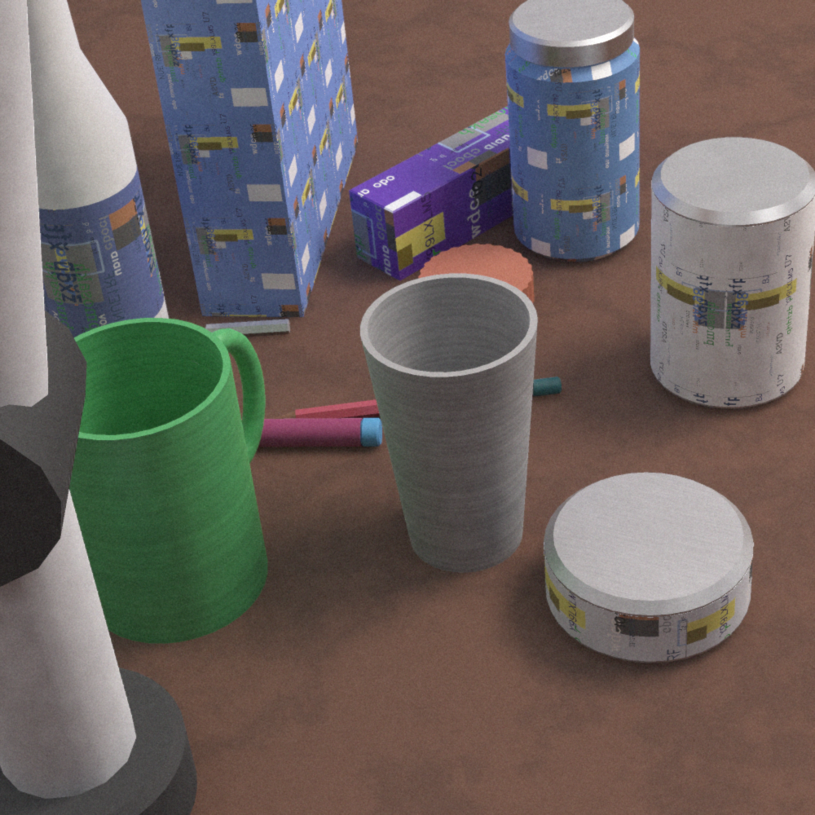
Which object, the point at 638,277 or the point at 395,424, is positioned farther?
the point at 638,277

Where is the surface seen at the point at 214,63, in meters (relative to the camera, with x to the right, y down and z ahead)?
(-0.092, -0.164, 0.800)

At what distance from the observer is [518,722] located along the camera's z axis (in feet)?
2.156

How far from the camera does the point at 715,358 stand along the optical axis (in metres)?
0.776

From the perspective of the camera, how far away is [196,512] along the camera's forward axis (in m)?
0.671

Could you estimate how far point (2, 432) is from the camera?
0.489 metres

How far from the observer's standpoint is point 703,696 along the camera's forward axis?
66.0cm

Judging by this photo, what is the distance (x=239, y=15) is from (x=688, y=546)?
0.325m

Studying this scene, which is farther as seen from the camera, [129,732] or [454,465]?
[454,465]

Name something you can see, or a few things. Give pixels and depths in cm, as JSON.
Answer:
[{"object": "cup", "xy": [455, 414], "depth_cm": 66.1}, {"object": "mug", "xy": [169, 477], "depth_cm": 65.5}]

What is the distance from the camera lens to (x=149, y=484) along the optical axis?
0.654 m

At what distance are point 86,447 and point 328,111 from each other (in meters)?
0.359

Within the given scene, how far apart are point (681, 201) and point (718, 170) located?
31 mm

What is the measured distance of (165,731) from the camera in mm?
622

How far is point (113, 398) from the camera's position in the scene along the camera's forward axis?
718 millimetres

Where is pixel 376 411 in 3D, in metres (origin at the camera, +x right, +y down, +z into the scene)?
(-0.015, 0.002, 0.812)

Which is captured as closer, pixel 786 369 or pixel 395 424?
pixel 395 424

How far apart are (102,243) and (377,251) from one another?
17.7 cm
